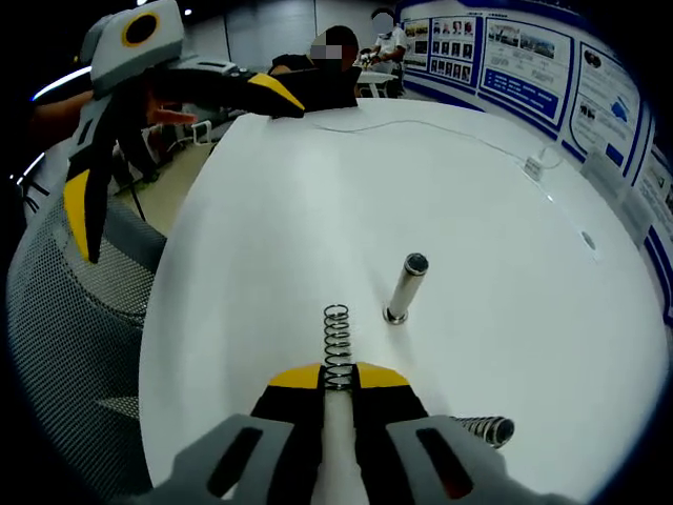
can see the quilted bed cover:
N
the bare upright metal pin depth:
11 centimeters
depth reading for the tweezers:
Not in the image
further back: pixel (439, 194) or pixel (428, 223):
Pixel (439, 194)
